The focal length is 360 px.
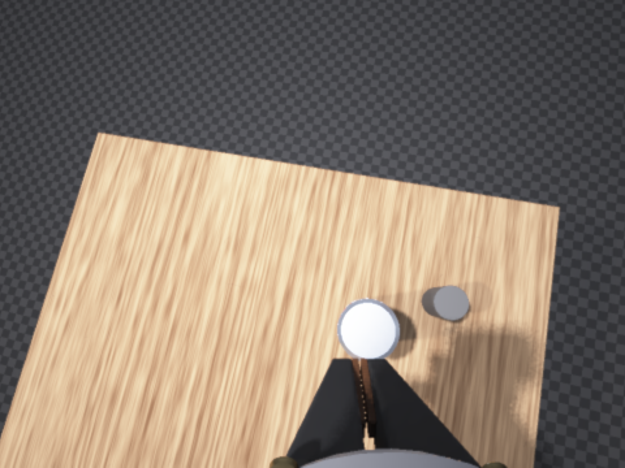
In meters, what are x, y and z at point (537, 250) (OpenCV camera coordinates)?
(0.270, 0.020, 0.425)

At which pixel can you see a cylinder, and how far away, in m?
(445, 302), 0.362 m

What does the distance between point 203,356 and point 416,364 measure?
25.7cm

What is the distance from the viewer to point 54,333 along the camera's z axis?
0.475 meters

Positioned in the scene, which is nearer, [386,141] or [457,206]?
[457,206]

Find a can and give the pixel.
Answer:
(367, 329)

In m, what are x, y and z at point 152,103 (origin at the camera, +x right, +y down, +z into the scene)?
(-0.598, -0.493, 1.367)

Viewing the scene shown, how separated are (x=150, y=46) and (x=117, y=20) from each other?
196 millimetres

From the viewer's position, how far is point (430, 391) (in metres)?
0.411

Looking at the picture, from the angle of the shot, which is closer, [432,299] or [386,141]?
[432,299]

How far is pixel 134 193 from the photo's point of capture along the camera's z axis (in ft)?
1.634

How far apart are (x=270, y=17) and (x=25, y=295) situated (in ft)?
4.438

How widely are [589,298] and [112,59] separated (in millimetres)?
1879

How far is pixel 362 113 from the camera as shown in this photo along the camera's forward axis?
1.264m

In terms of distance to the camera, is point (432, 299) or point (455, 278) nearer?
point (432, 299)

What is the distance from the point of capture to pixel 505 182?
1.165m

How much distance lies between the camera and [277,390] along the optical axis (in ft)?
1.412

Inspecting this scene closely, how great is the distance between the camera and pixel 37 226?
1.329 meters

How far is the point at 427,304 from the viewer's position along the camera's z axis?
1.294 feet
